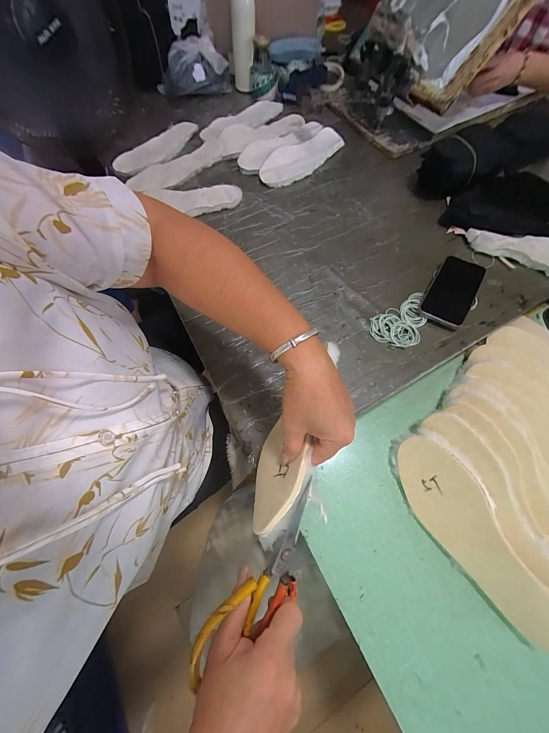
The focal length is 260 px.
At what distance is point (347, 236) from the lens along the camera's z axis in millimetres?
567

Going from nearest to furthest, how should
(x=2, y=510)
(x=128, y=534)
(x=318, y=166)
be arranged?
(x=2, y=510), (x=128, y=534), (x=318, y=166)

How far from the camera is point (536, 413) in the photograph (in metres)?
0.397

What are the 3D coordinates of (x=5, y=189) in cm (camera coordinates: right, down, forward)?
(-17.9, -11.8, 17.2)

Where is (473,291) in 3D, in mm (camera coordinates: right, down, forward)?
(357, -134, 463)

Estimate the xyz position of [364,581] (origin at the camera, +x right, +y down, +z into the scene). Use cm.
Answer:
(12.5, 29.9, 36.0)

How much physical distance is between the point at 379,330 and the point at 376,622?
42.0cm

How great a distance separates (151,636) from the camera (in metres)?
0.907

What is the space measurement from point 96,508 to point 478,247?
0.729 m

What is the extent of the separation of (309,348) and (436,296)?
38.0cm

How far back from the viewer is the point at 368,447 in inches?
16.87

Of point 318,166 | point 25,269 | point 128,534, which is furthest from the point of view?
point 318,166

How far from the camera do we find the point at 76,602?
0.178 meters

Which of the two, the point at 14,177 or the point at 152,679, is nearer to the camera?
the point at 14,177

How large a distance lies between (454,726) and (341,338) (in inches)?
19.93

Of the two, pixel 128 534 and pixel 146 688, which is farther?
pixel 146 688

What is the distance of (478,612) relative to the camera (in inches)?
13.79

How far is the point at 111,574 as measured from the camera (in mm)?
201

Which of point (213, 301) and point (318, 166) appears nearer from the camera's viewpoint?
point (213, 301)

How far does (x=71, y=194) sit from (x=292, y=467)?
31.1 centimetres

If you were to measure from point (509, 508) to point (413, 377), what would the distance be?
8.22 inches

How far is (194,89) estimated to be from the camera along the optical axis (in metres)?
0.844

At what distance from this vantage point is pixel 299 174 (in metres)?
0.632
